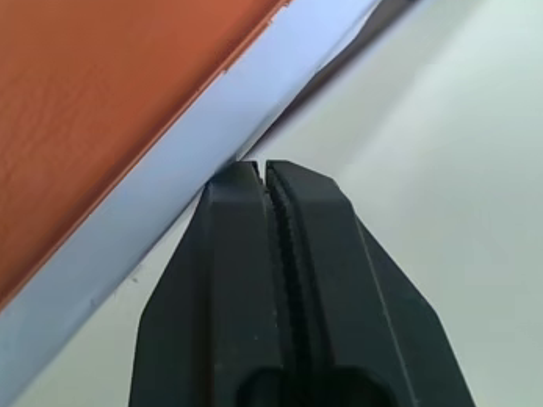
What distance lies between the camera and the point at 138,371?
62 millimetres

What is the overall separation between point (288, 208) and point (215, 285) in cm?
1.8

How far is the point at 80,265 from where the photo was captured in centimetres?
8.3

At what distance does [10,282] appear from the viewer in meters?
0.084

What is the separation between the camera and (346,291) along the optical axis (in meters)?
0.068

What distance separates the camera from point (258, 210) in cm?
8.2

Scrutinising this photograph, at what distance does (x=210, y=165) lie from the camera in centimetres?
9.0

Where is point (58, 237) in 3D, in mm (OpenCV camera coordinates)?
(-30, 5, 85)

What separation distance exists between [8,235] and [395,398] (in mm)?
55

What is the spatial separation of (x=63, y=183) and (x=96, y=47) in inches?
0.82

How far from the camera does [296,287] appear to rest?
7.1cm

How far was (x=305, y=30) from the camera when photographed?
3.63 inches

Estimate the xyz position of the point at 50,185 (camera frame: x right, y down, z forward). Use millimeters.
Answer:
(-31, -2, 85)

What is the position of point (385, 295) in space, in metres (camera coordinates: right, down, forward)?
(0.012, 0.010, 0.070)

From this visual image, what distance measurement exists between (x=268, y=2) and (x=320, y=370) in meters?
0.057

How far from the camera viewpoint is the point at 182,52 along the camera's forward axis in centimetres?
9.1

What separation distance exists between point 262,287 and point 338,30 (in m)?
0.045

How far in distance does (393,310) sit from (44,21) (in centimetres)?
6.3
